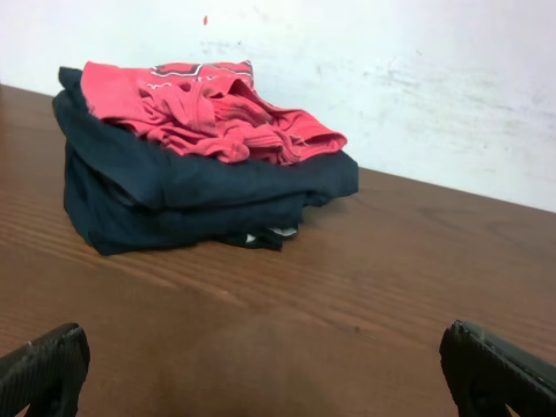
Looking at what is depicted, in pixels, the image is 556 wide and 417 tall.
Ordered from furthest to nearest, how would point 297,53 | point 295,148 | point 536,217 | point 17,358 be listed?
point 536,217 > point 297,53 > point 295,148 > point 17,358

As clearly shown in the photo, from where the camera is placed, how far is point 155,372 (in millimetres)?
258

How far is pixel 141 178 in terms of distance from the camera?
282 millimetres

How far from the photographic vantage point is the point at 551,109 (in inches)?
21.33

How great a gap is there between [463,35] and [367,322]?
0.413m

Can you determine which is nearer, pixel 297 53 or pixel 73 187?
pixel 73 187

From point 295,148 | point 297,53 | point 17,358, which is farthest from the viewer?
point 297,53

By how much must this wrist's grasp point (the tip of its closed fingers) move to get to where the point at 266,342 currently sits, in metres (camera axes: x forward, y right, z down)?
(0.203, -0.005, 0.072)

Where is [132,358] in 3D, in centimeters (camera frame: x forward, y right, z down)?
(26.3, -10.4, 10.7)

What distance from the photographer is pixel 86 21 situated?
22.14 inches

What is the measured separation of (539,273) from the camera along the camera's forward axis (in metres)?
0.460

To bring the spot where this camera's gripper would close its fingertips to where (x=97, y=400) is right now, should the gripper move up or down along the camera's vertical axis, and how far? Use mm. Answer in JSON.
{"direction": "down", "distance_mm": 88}

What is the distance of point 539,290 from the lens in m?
0.432

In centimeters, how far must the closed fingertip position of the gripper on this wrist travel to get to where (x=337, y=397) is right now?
20.8

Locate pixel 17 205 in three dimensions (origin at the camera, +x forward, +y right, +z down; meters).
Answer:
(0.375, -0.267, -0.003)

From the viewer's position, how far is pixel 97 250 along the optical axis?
341 millimetres

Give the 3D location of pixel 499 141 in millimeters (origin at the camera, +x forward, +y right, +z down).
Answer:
(575, 335, -101)

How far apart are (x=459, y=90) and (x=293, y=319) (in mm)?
424

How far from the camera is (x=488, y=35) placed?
1.661ft

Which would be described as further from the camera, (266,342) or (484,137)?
(484,137)

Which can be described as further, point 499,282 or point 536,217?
point 536,217

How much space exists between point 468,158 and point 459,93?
105mm

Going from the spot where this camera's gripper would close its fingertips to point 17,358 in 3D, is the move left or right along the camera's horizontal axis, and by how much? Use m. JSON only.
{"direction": "left", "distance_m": 0.046}

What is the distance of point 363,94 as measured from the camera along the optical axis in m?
0.566

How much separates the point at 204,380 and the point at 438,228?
14.62 inches

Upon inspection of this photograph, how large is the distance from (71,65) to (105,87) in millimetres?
364

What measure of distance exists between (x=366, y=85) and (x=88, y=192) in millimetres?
415
